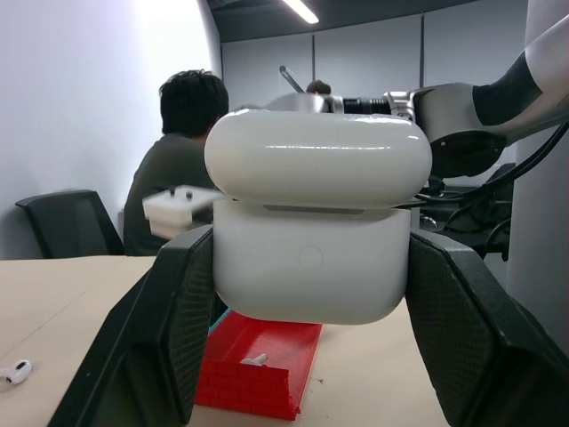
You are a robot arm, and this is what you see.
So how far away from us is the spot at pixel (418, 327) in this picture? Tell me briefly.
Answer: The estimated depth of the spot at pixel (418, 327) from the camera is 0.085 m.
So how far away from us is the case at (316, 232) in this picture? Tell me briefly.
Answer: The estimated depth of the case at (316, 232) from the camera is 0.084 m.
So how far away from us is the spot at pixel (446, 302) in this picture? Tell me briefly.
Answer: The estimated depth of the spot at pixel (446, 302) from the camera is 0.070 m.
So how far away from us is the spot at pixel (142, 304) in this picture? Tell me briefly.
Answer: The estimated depth of the spot at pixel (142, 304) from the camera is 0.064 m.
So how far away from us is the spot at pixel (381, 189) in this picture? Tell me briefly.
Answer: The estimated depth of the spot at pixel (381, 189) from the camera is 0.076 m.
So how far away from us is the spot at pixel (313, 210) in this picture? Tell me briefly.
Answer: The estimated depth of the spot at pixel (313, 210) from the camera is 0.084 m.
